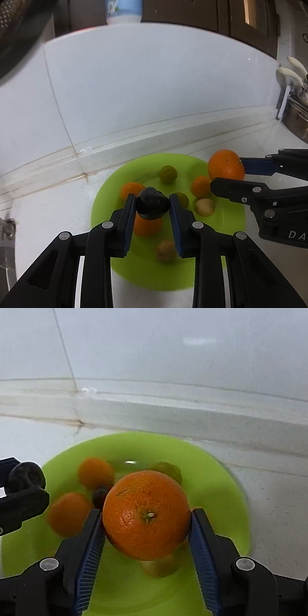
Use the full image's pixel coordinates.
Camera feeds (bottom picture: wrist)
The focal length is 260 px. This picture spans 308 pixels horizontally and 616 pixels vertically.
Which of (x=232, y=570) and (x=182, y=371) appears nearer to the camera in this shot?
(x=232, y=570)

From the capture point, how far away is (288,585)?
0.071 metres

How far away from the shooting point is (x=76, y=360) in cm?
27.7

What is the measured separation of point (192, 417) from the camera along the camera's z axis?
0.885ft

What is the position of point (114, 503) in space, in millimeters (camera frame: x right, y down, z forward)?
(-17, 18, 107)

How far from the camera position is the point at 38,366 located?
11.82 inches

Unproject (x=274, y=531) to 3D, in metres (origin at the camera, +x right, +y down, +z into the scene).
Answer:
(0.106, 0.062, 0.203)

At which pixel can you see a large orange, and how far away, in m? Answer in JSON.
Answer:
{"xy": [147, 520], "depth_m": 0.101}

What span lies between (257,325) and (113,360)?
154mm

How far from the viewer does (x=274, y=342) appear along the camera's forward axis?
19.4 centimetres

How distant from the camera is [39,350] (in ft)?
0.917

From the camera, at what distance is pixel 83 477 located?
0.237 m

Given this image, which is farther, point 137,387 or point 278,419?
point 137,387

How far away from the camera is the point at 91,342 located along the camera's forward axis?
25.2 cm

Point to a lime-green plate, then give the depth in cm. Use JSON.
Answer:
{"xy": [143, 610], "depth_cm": 16.4}

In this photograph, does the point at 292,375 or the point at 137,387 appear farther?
the point at 137,387

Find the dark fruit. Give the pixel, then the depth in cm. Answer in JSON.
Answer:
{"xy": [26, 474], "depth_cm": 14.3}

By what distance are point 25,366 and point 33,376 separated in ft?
0.060

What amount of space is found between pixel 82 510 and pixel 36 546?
5.9 cm

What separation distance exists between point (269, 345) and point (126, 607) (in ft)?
0.807
